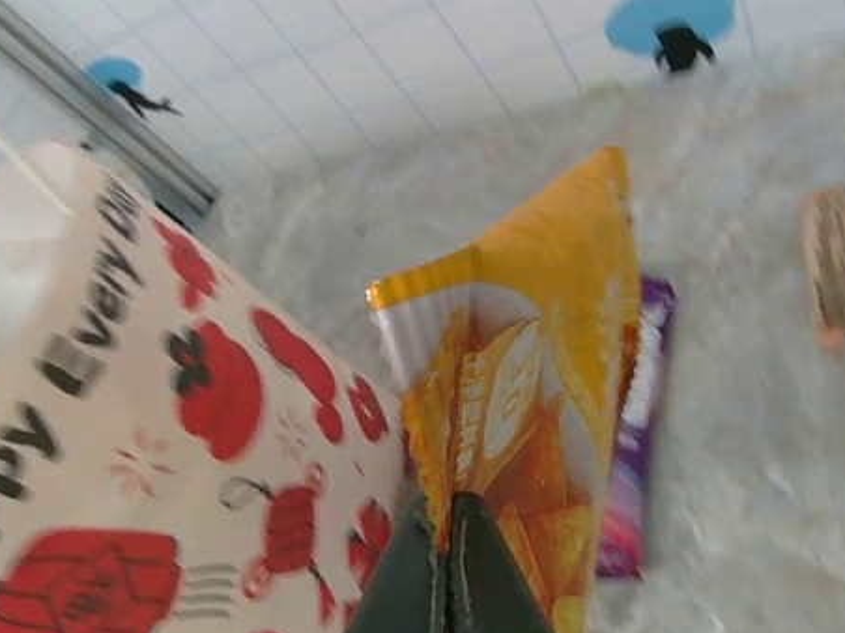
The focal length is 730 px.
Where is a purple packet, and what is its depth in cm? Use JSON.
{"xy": [621, 551], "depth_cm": 32.1}
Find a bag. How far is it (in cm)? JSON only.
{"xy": [139, 523], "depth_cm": 24.5}
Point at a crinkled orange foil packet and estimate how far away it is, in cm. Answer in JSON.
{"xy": [505, 331], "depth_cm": 10.3}
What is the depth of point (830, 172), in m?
0.397
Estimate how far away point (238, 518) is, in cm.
27.9
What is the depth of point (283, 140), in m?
0.750
